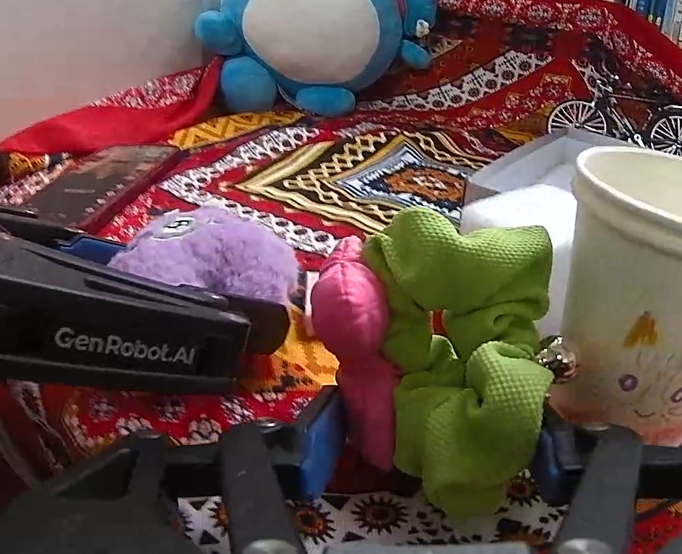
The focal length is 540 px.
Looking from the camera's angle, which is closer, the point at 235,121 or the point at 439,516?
the point at 439,516

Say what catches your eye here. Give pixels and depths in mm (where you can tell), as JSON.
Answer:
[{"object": "paper cup", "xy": [666, 308], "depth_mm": 123}, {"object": "green scrunchie", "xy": [472, 344]}]

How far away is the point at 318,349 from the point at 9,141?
378 mm

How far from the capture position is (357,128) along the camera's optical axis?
21.06 inches

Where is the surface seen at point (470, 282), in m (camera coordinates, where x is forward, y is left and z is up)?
(0.124, -0.030, -0.001)

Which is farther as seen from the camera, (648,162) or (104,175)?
(104,175)

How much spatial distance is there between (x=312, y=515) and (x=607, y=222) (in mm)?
120

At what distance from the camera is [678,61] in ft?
1.49

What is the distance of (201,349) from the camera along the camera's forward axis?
0.427 feet

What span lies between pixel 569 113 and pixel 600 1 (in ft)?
0.43

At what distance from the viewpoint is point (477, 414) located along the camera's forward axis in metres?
0.11

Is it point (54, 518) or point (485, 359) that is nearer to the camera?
point (54, 518)

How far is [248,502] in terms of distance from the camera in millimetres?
72

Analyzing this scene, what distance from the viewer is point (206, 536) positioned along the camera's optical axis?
142 mm

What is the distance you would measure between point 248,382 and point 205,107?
39.6 centimetres

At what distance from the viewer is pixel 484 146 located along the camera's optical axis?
486 mm

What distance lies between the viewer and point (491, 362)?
0.11m

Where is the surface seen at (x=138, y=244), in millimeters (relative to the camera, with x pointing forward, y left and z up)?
(195, 78, 12)
